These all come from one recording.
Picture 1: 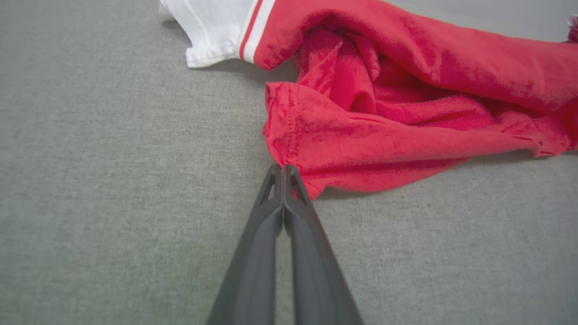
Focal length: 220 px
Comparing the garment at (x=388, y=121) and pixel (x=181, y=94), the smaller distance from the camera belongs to the garment at (x=388, y=121).
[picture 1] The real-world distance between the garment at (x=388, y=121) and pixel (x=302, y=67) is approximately 6 cm.
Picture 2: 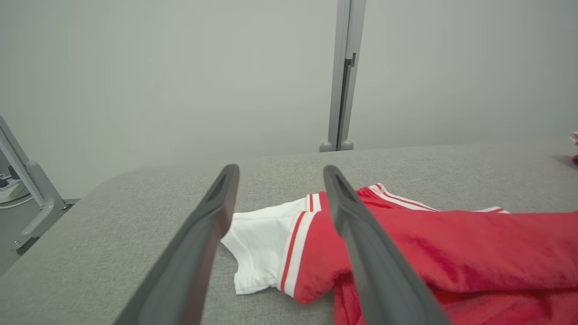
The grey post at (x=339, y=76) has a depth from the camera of 62 cm.
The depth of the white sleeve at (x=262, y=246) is 21 cm.
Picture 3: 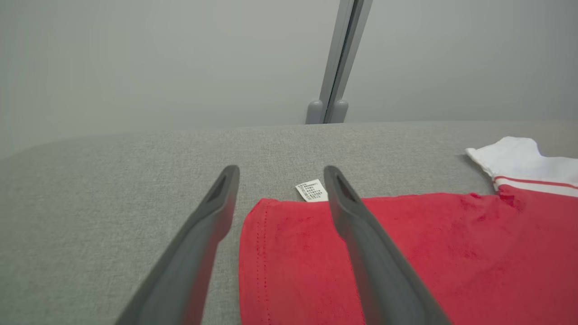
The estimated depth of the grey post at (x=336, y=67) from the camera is 53 cm.
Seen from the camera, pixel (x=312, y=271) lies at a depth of 15 cm.
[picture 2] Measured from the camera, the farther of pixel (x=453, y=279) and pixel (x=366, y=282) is pixel (x=453, y=279).
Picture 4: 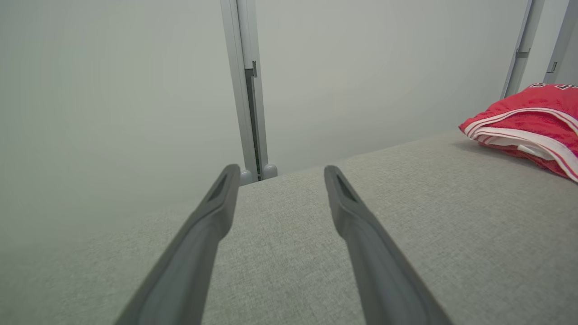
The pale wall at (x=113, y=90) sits 41 cm from the camera.
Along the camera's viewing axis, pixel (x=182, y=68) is 44 cm out.
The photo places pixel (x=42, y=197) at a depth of 44 cm.
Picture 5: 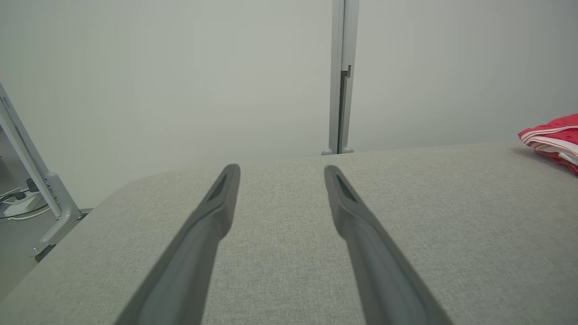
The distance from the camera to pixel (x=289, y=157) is 77 cm.
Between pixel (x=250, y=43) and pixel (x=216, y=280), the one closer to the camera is pixel (x=216, y=280).
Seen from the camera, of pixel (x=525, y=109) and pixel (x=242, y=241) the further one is pixel (x=525, y=109).
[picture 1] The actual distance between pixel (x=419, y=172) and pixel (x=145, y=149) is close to 17 cm.
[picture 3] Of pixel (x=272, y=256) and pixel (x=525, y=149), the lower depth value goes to pixel (x=272, y=256).
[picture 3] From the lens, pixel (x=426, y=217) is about 18 cm away.
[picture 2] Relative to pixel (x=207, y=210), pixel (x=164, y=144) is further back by 63 cm.
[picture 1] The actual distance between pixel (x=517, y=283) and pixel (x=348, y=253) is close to 11 cm.
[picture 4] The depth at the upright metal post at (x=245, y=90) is 51 cm.
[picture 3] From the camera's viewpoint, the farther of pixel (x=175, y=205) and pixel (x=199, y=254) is pixel (x=175, y=205).
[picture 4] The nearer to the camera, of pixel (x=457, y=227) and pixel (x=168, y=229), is pixel (x=457, y=227).
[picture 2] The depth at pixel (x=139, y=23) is 53 cm.
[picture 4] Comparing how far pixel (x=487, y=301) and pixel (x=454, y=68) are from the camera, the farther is pixel (x=454, y=68).
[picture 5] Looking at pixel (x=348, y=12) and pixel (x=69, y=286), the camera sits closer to pixel (x=69, y=286).
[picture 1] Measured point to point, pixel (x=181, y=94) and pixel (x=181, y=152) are 5 cm apart.
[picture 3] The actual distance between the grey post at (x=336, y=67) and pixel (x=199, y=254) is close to 54 cm.
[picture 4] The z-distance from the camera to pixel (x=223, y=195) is 8 cm.
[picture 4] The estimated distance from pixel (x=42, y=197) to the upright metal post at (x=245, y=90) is 49 cm.
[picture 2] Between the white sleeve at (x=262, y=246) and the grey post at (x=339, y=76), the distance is 54 cm.
